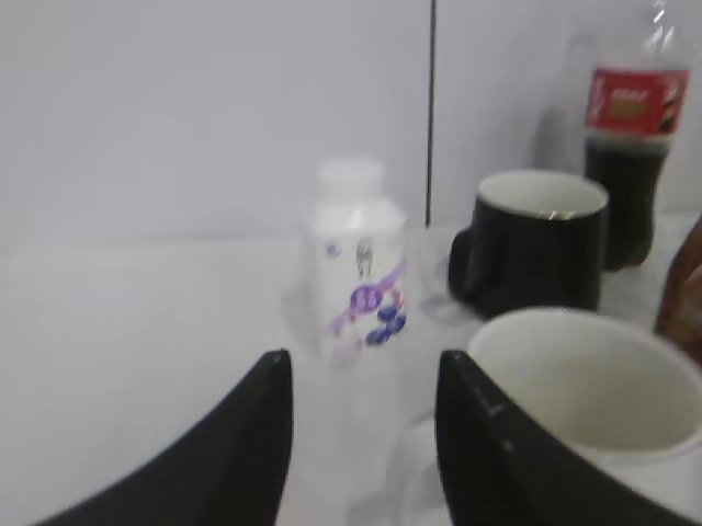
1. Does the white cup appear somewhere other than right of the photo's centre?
no
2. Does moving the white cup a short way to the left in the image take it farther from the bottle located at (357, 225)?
no
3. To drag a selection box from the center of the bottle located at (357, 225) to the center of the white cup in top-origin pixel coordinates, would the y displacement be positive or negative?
positive
